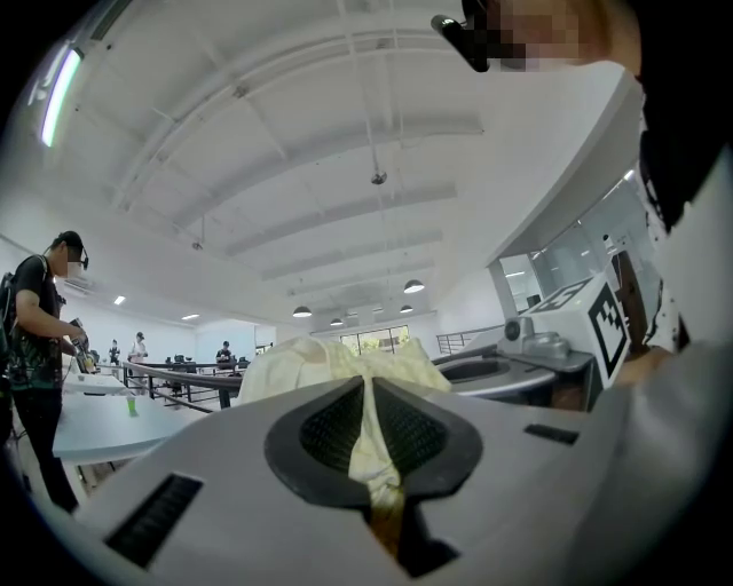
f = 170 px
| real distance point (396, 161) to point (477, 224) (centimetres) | 185 |
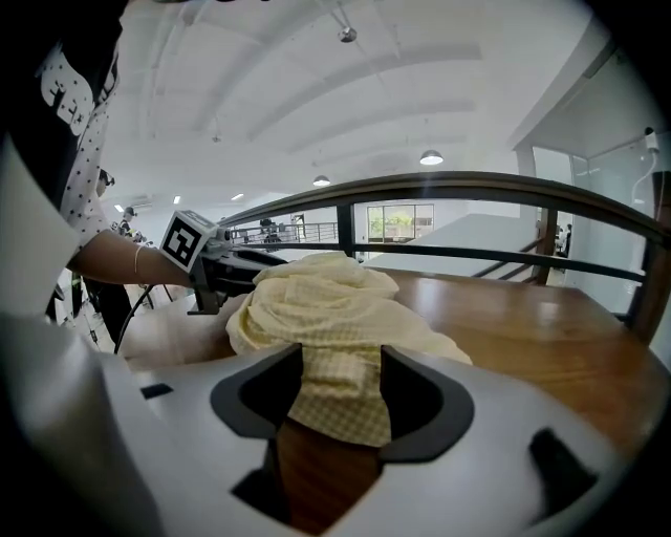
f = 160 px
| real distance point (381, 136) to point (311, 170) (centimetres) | 290 |
